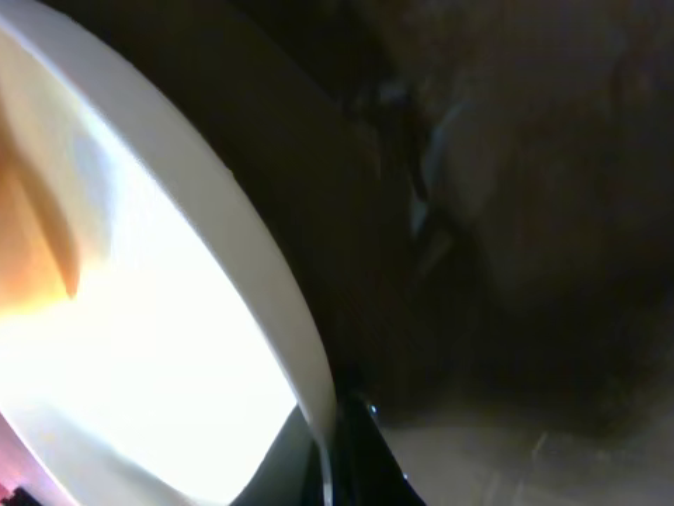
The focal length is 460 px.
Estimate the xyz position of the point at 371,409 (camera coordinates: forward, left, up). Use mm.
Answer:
(102, -8, -35)

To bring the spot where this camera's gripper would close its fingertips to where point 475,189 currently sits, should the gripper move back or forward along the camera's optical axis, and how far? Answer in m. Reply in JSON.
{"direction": "back", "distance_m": 0.027}

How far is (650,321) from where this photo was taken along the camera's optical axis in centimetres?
6.3

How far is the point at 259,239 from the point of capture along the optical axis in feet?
0.260

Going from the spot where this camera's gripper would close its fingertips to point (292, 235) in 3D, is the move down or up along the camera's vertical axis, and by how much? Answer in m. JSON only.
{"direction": "up", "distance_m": 0.038}

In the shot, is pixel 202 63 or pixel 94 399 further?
pixel 94 399

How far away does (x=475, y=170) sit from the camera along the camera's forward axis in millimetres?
67

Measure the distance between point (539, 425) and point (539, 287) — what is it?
2.8cm

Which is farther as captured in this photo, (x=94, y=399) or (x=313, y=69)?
(x=94, y=399)

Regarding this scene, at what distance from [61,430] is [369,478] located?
16.6 centimetres

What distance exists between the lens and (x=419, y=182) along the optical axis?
0.073 metres

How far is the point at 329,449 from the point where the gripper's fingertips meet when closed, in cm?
1.9

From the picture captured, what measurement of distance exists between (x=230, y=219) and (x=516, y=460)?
7.0 centimetres

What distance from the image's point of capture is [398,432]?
0.102 metres

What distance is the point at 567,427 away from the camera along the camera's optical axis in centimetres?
7.8

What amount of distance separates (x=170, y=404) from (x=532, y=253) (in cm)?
12.8

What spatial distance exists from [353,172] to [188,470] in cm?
13.2

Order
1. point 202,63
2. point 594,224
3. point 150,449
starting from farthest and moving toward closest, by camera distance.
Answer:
1. point 150,449
2. point 202,63
3. point 594,224

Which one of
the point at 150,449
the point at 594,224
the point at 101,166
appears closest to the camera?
the point at 594,224

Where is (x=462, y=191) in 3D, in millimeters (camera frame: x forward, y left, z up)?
(70, -19, 9)

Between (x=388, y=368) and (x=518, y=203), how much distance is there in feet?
0.150

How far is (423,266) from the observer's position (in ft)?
0.260

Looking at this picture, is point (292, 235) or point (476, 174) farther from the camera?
point (292, 235)

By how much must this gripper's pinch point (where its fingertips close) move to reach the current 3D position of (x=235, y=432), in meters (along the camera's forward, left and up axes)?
(0.038, 0.029, -0.018)

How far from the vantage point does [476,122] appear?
0.064m

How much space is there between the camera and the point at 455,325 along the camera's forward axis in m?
0.081

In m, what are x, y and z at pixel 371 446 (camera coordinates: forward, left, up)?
(0.071, -0.005, -0.030)
